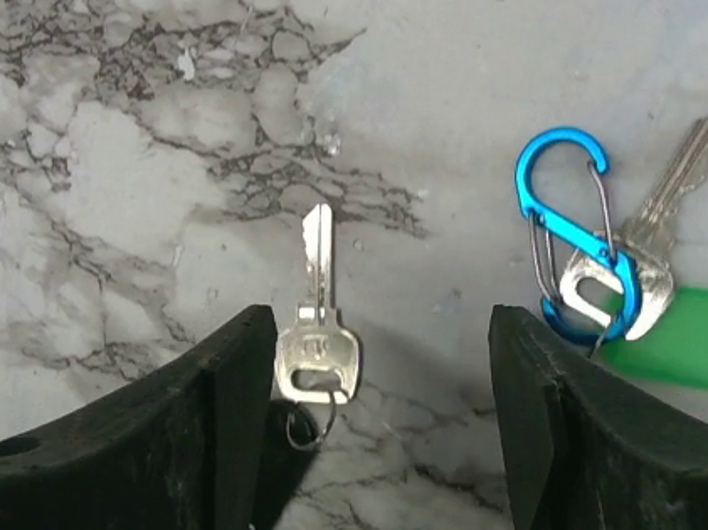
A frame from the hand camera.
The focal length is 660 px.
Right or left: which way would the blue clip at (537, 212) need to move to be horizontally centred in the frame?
left
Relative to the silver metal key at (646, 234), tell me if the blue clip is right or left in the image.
left
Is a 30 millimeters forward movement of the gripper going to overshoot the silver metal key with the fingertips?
yes
